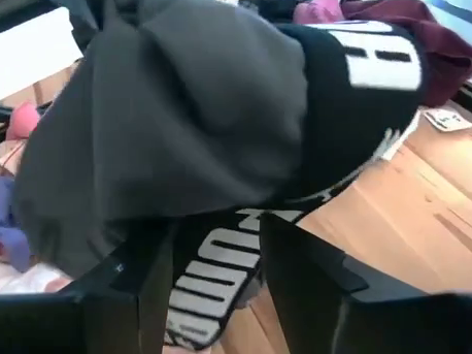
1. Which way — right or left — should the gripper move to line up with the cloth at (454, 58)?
right
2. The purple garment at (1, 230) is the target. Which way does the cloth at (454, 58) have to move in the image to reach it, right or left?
left
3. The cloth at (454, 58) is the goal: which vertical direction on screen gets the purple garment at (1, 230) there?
up
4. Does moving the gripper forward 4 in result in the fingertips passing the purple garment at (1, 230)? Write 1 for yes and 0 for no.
0
